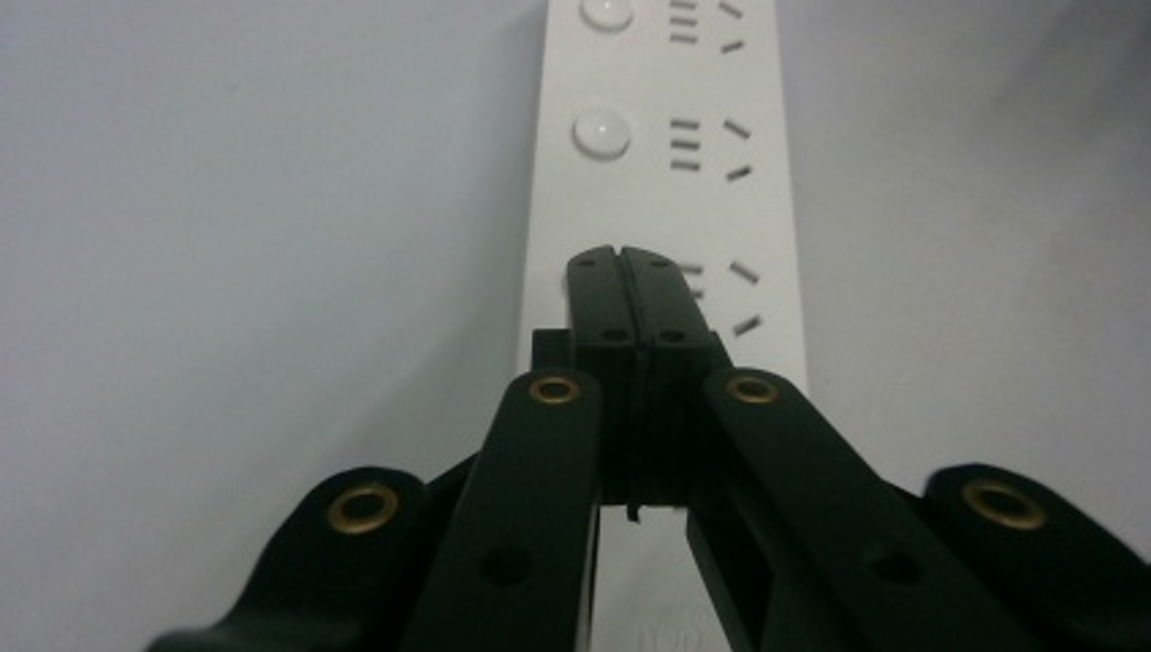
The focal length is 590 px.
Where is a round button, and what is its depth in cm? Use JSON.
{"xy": [601, 131], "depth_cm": 15.2}
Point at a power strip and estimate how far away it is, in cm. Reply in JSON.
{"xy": [661, 137], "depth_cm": 15.6}
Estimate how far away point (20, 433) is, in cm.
14.2
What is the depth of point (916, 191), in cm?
19.7
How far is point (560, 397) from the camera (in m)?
0.074
